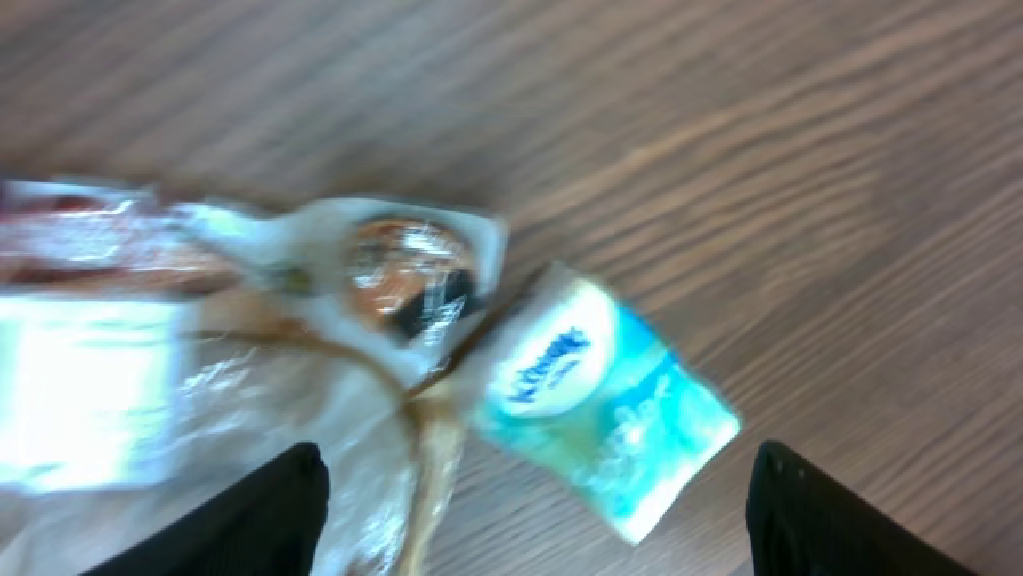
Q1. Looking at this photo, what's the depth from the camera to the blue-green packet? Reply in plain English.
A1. The camera is separated from the blue-green packet by 144 mm.

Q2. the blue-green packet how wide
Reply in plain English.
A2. To grasp the blue-green packet, the gripper must open about 66 mm.

